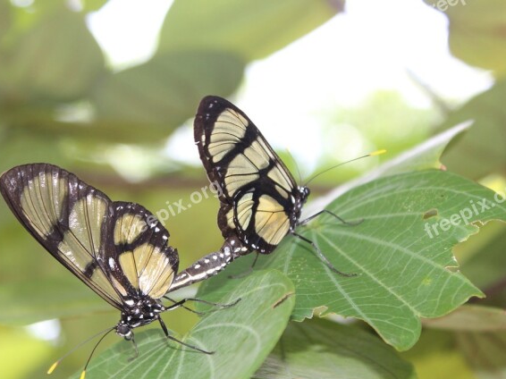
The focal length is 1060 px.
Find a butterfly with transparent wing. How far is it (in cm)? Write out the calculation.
Location: (99, 244)
Endpoints: (13, 167), (210, 353)
Apparent size = √((210 - 13)² + (353 - 167)²) = 271 px
True size ≈ 6.0 cm
Distance = focal length · true size / apparent size = 1060 · 6.0 / 271 = 23.5 cm
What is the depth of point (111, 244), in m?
0.237
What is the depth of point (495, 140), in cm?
30.9
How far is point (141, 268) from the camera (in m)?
0.243
